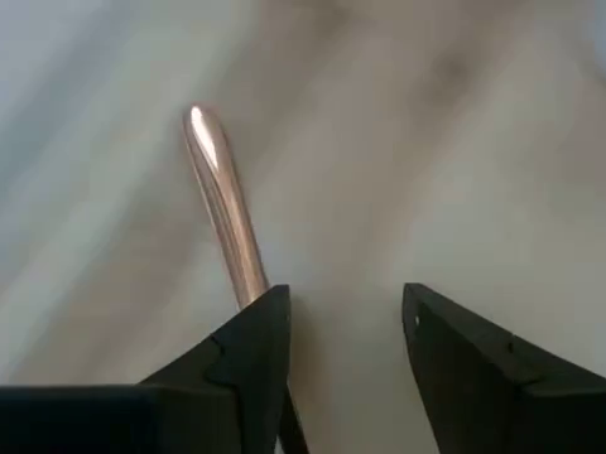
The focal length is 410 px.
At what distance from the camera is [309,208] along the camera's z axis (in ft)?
0.411

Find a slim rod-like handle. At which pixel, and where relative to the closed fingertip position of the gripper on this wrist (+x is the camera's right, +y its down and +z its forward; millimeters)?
[224, 201], offset (-37, -28, 17)

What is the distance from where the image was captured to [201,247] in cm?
12.5

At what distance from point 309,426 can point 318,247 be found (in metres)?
0.050

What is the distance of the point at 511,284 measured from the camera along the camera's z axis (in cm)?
11.4

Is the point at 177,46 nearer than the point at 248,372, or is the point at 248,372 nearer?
the point at 248,372

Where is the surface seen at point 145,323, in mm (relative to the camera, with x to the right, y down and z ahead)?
(-46, 28, 121)

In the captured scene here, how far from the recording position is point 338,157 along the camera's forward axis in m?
0.129

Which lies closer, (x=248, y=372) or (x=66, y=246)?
(x=248, y=372)

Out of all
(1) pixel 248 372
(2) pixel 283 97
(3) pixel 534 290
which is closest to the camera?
(1) pixel 248 372

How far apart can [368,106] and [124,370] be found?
0.109m

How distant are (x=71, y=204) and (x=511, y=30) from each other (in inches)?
6.16

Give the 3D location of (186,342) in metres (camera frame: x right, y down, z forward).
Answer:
(-0.034, 0.033, 0.118)

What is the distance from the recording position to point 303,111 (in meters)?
0.134

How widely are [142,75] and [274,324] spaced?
0.355 feet

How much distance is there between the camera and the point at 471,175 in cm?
12.3

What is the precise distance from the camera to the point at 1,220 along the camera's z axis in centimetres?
13.4

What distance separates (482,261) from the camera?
0.116m
